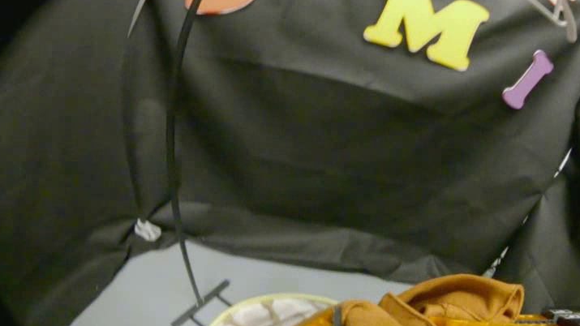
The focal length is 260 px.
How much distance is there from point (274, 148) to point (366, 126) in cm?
28.6

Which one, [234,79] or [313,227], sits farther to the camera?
[313,227]

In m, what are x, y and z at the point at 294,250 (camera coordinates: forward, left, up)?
(1.010, -0.005, -0.399)

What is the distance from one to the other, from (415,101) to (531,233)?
2.505 feet

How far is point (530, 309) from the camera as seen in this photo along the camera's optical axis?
0.519m

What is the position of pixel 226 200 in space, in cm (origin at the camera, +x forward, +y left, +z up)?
(97.4, 24.5, -15.3)

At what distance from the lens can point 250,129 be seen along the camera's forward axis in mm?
793

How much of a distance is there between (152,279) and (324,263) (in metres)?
0.734

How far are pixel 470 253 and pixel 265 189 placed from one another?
89.0 cm

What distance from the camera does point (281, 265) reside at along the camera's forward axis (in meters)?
1.026

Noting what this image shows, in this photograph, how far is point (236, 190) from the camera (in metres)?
0.933

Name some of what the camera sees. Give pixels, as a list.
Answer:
- brown garment (460,299)

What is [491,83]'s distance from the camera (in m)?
0.582

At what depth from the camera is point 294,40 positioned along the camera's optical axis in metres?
0.644

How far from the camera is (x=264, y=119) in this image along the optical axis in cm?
77.0

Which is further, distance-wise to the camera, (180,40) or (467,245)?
(467,245)

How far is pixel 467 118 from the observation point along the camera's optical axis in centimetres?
66.4

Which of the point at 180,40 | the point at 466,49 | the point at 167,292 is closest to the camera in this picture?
the point at 180,40
